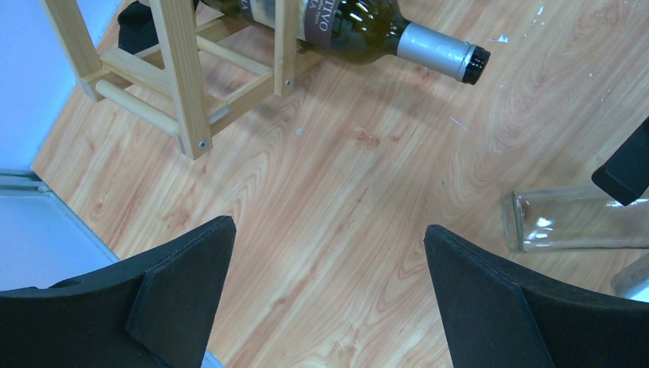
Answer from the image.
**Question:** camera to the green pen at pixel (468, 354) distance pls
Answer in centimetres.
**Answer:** green pen not found

